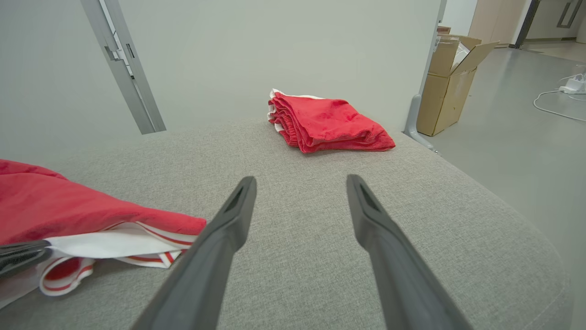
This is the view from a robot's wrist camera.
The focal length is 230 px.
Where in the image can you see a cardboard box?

(446, 87)

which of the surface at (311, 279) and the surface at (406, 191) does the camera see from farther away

The surface at (406, 191) is farther.

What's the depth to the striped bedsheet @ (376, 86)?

This photo doesn't show any striped bedsheet.

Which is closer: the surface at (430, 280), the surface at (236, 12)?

Looks like the surface at (430, 280).

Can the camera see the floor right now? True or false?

true

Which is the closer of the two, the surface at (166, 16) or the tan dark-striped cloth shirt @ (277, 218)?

I don't see any tan dark-striped cloth shirt in this image.

